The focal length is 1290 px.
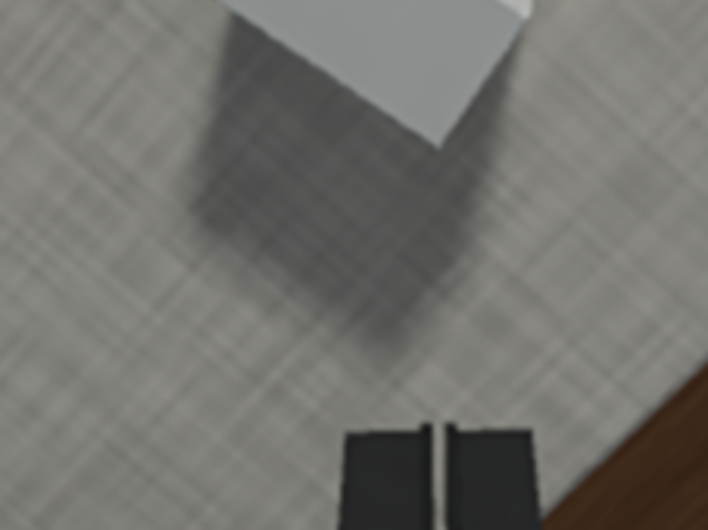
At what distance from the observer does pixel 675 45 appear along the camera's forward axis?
0.220 meters

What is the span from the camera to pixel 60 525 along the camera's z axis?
0.878ft

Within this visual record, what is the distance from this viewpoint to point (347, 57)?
193 millimetres

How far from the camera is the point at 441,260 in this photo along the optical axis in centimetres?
23.8

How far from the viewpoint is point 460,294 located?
240 mm

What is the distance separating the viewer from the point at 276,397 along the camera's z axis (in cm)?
25.2
